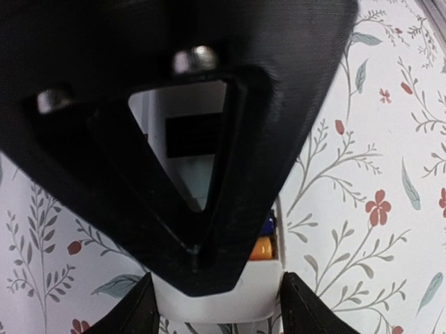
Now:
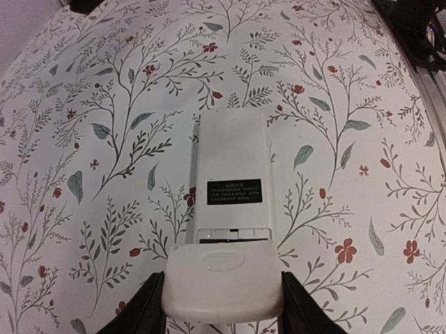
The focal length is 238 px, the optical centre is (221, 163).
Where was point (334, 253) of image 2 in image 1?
[365, 213]
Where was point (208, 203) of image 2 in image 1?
[169, 154]
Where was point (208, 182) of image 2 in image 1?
[167, 120]
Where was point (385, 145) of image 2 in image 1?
[402, 66]
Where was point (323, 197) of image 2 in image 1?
[341, 133]
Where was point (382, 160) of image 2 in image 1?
[402, 84]
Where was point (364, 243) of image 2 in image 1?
[398, 195]
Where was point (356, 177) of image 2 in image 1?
[377, 105]
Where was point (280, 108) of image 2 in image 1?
hidden
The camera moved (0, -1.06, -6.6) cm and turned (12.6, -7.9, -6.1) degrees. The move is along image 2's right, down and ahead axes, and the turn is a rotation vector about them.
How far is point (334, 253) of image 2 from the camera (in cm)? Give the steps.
In image 1: (365, 213)
Lens distortion: too large to triangulate
Estimated depth ≈ 15.0 cm
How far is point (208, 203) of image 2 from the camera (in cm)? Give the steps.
In image 1: (169, 154)
Lens distortion: small
Corrected for the turn = (169, 154) rotated by (-12.6, 7.9, 6.1) degrees = (201, 203)
Shift in x = 201 - 208 = -7 px, too small to triangulate
Estimated depth ≈ 15.7 cm
